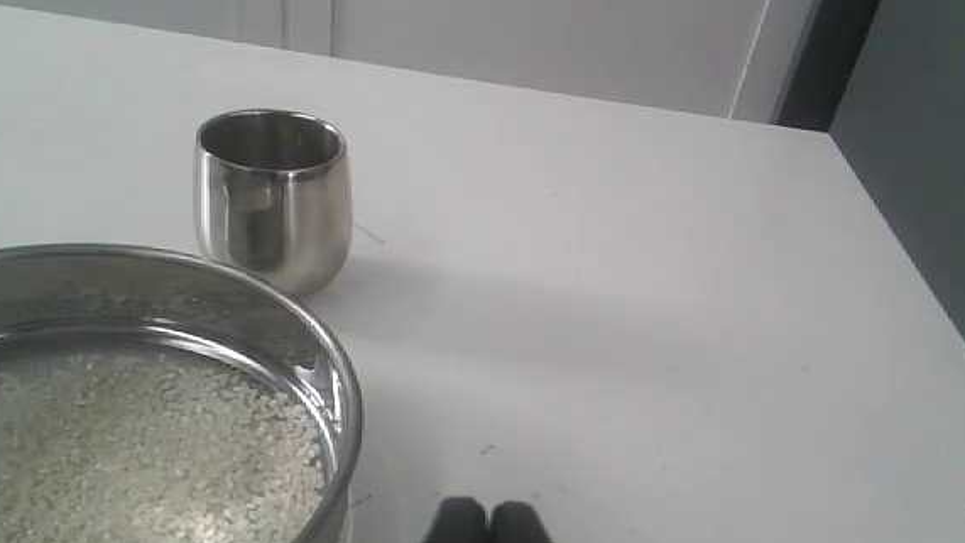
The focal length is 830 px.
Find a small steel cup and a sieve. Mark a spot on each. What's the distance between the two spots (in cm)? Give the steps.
Small steel cup: pixel (296, 207), depth ≈ 38.1 cm
Sieve: pixel (71, 337), depth ≈ 36.9 cm
Difference in the image plane ≈ 11.3 cm
Depth difference = 38.1 − 36.9 = 1.2 cm
Distance = √(difference in the image plane² + depth difference²) = √(11.3² + 1.2²) = 11.4 cm
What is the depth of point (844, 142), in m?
1.024
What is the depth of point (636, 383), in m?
0.411
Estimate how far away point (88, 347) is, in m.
0.369
